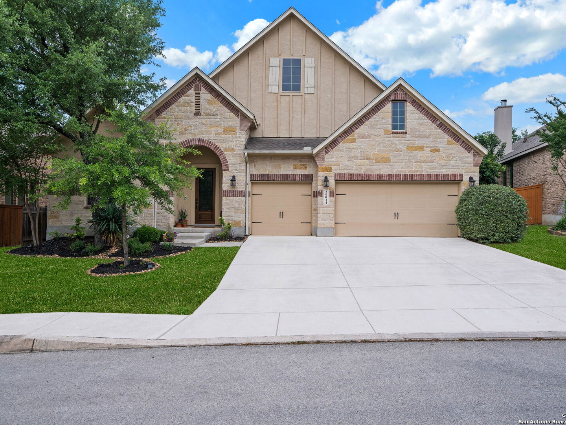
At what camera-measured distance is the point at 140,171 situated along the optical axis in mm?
8744

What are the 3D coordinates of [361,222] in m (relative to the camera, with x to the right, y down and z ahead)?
(3.17, 0.42, 14.67)

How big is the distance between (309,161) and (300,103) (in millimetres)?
3508

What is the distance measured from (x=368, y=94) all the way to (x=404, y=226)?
6.72 m

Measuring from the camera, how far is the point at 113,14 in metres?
12.4

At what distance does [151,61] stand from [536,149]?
21.0 meters

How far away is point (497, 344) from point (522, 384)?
1.19 metres

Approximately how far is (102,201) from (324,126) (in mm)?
10888

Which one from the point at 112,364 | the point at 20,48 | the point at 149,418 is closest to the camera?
the point at 149,418

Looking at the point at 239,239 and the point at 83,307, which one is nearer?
the point at 83,307

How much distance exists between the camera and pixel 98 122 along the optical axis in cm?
1473

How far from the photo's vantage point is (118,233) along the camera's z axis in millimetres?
12064

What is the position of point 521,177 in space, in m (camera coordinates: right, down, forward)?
(15.46, -2.29, 23.36)

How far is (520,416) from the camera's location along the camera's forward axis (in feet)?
9.71

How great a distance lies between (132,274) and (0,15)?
24.3 feet

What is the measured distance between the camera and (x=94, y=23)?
40.2 feet

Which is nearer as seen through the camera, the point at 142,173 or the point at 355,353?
the point at 355,353

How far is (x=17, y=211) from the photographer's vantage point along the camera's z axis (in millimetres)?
16494

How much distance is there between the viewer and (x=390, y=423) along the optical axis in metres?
2.88

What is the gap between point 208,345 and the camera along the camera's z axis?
4.70 meters

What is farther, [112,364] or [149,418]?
[112,364]

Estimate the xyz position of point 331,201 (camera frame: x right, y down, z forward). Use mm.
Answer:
(1937, -449, 14408)

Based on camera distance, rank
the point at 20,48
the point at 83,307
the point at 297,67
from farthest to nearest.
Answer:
the point at 297,67 > the point at 20,48 > the point at 83,307
